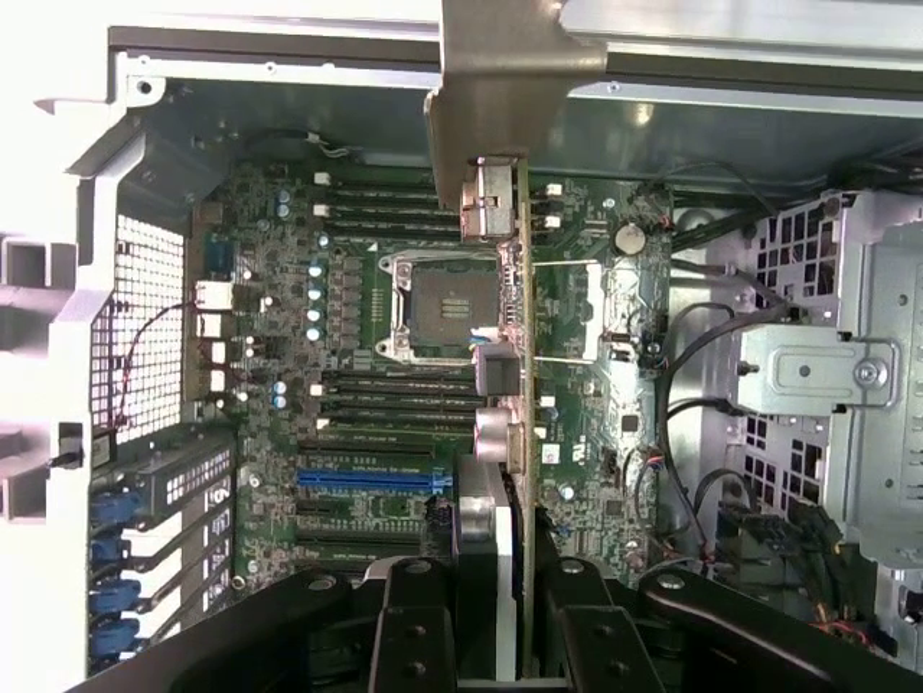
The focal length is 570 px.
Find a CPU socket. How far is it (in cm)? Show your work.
Position in the image: (443, 289)
Opposite edges: (437, 364), (439, 251)
Apparent span = √((439 − 437)² + (364 − 251)²) = 113 px
Actual span ≈ 7.4 cm
Depth = focal length × actual span / apparent span = 570 × 7.4 / 113 = 37.3 cm
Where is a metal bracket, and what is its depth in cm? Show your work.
Position in the image: (799, 371)
Opposite edges: (738, 368), (893, 374)
Apparent span = √((893 − 738)² + (374 − 368)²) = 155 px
Actual span ≈ 8.4 cm
Depth = focal length × actual span / apparent span = 570 × 8.4 / 155 = 30.9 cm
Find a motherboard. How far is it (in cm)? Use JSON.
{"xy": [367, 306], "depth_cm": 37.6}
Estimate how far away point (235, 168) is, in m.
0.370
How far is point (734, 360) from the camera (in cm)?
30.6
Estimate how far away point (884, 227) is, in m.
0.301
